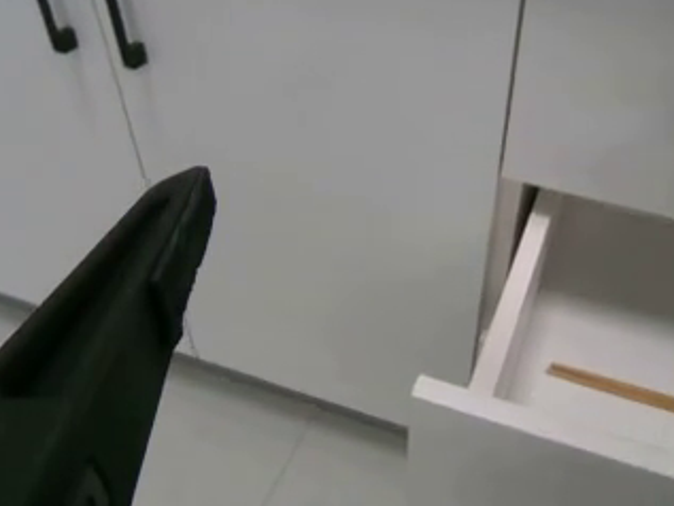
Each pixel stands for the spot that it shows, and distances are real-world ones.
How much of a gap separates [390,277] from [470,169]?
0.558ft

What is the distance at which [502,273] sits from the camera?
0.663 metres

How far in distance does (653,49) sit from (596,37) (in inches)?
1.63

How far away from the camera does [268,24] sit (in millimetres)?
585

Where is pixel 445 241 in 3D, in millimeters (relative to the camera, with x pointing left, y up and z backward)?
(-105, 11, -660)

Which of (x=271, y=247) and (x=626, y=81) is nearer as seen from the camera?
(x=626, y=81)

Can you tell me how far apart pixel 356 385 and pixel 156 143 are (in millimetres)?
366

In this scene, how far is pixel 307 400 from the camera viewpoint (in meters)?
1.011

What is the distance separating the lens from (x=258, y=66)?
61.8 cm

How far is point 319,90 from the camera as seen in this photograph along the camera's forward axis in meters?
0.608

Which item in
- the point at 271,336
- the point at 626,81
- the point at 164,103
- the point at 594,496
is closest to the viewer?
the point at 594,496

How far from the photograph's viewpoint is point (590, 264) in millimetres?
740

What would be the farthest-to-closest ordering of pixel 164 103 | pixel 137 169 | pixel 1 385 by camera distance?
pixel 137 169
pixel 164 103
pixel 1 385

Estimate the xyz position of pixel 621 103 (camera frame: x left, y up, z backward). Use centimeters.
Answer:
(-21.6, 11.3, -50.1)

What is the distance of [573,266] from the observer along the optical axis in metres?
0.738

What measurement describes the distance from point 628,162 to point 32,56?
1.892 ft

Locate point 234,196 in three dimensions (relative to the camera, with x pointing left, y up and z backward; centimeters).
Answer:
(10.2, 5.8, -73.6)

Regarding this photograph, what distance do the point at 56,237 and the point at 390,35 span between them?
550 millimetres

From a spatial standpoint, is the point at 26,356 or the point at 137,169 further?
the point at 137,169

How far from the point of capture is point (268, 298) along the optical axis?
0.820 meters

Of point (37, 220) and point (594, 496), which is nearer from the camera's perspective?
point (594, 496)

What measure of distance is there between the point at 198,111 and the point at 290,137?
0.312 ft

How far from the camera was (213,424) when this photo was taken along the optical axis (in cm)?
100.4
